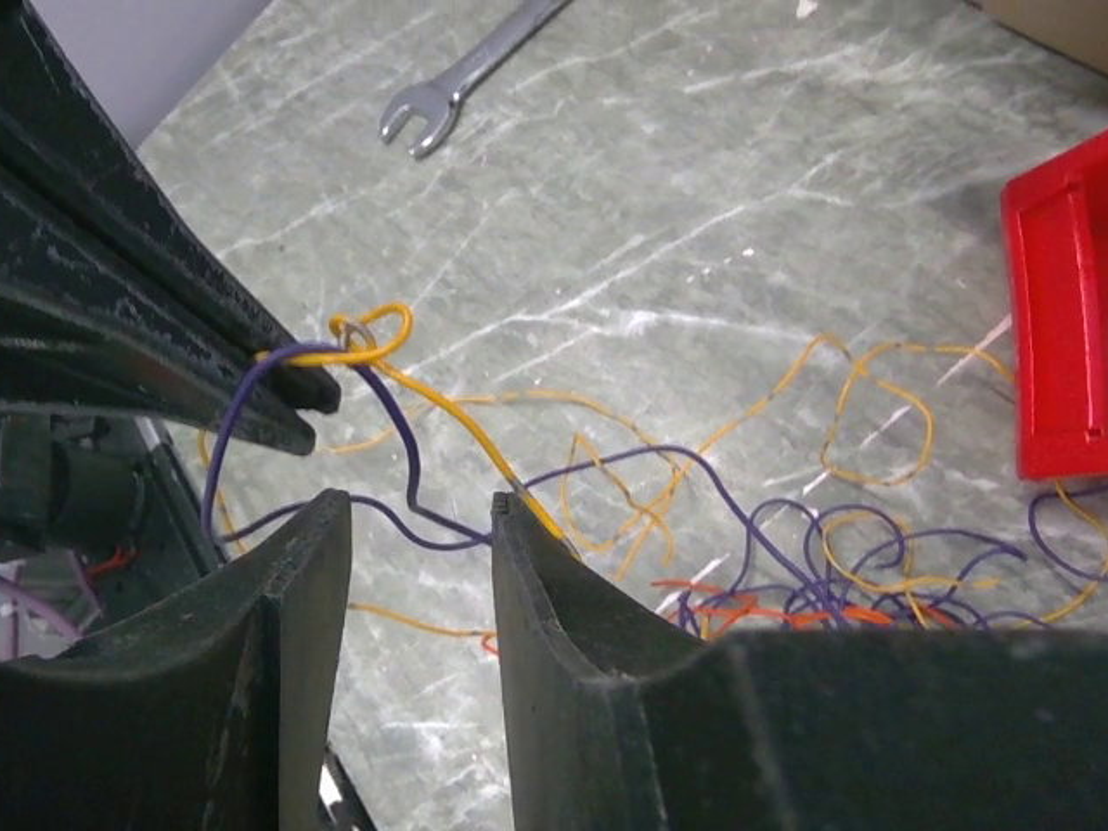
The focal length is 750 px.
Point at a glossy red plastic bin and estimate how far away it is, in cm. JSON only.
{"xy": [1088, 203], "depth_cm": 28.3}
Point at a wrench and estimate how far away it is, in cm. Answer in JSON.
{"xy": [430, 99], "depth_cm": 46.1}
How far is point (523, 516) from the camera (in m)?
0.125
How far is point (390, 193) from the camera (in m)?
0.466
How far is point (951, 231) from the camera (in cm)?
32.7
